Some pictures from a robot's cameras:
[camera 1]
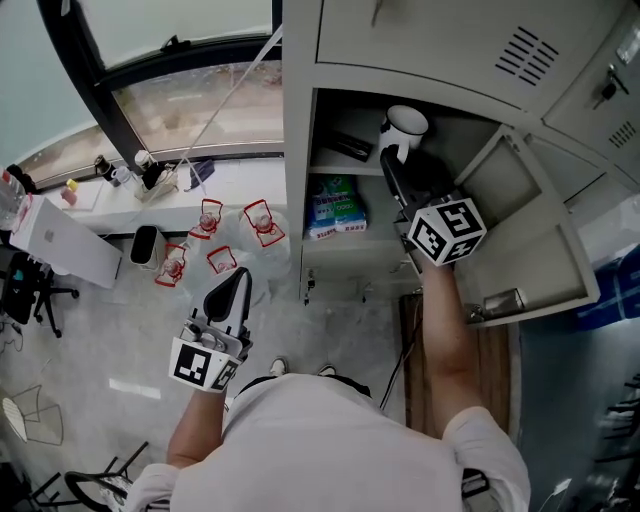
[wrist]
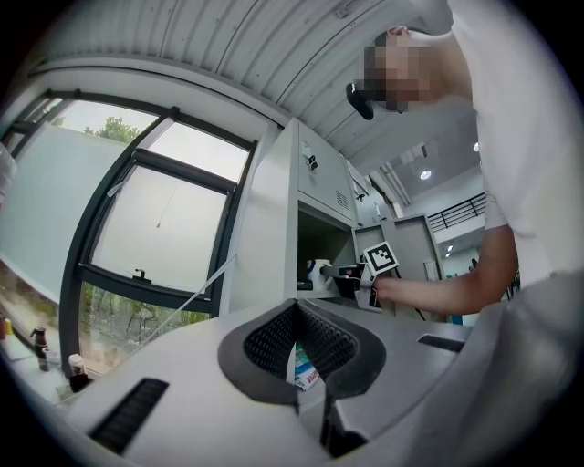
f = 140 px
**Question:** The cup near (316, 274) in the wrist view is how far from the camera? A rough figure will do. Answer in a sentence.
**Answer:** Its depth is about 39 cm.

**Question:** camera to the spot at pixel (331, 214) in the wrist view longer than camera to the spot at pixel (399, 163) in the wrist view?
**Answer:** no

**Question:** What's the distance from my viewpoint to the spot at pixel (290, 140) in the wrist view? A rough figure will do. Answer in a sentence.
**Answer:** I'd say 43 cm.

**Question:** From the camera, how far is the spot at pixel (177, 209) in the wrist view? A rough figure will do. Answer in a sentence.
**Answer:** The spot at pixel (177, 209) in the wrist view sits about 71 cm away.

